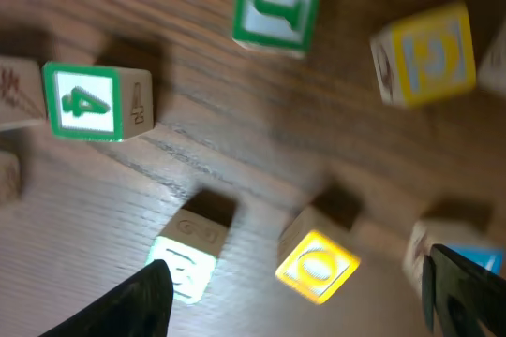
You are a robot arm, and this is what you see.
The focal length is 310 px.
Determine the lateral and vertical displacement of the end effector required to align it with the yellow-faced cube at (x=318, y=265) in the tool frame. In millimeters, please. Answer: Right 13 millimeters / down 30 millimeters
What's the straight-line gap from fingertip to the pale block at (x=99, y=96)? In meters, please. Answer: 0.102 meters
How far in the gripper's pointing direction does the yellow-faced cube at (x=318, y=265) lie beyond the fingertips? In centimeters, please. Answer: 3.9 centimeters
